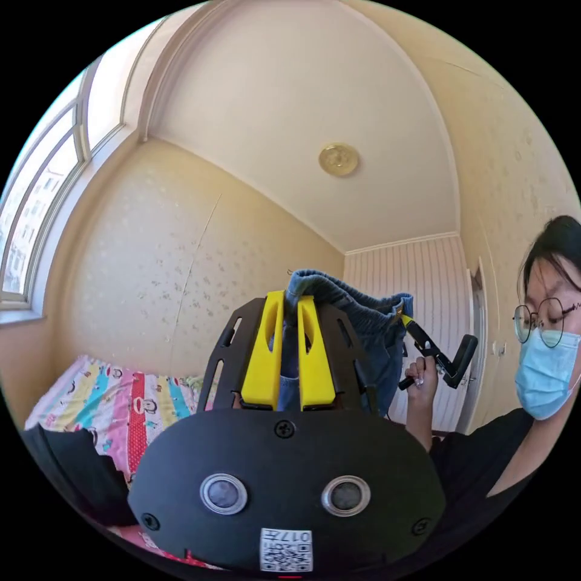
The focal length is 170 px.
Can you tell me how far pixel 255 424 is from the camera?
0.047 metres

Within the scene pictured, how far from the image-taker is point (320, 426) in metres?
0.047
